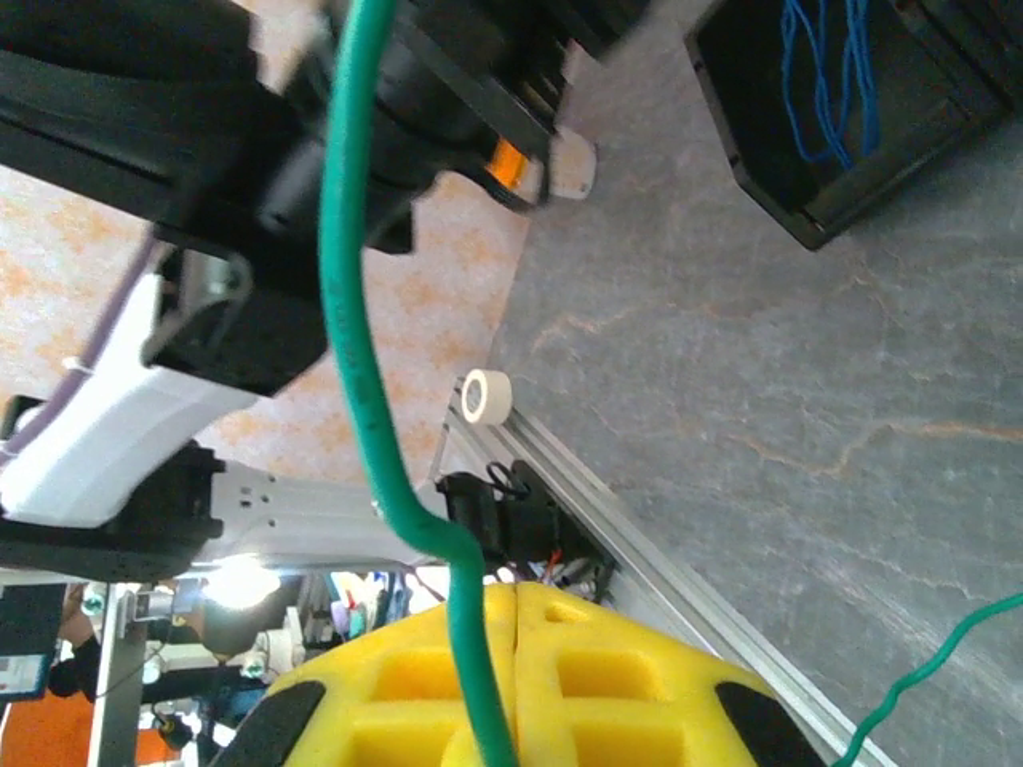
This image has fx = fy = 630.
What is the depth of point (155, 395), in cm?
28.0
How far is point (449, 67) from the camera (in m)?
0.138
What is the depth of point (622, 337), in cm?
59.3
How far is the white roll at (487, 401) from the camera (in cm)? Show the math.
Actual span ≈ 6.4 cm
Opposite edges: (487, 371), (487, 424)
Span in the image = 424 - 371 = 53 px
Distance from the camera = focal length · actual span / span in the image = 630 · 6.4 / 53 = 76.1 cm
